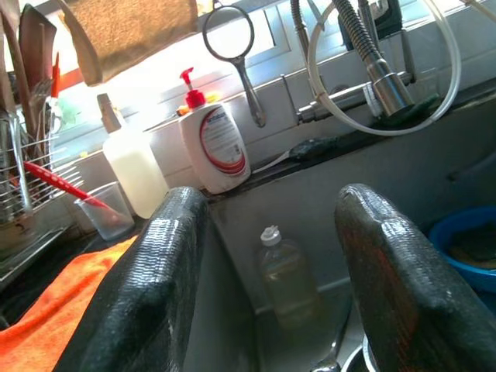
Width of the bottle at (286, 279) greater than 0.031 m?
yes
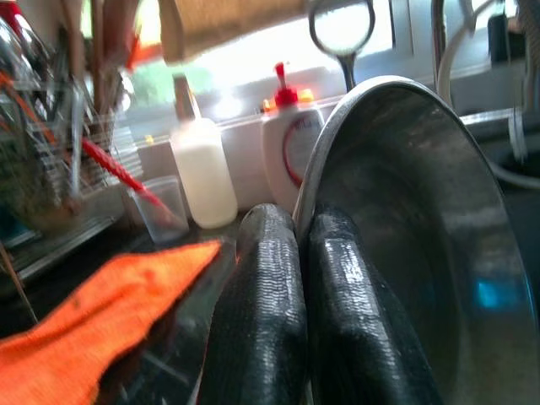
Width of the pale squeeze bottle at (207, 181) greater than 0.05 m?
yes
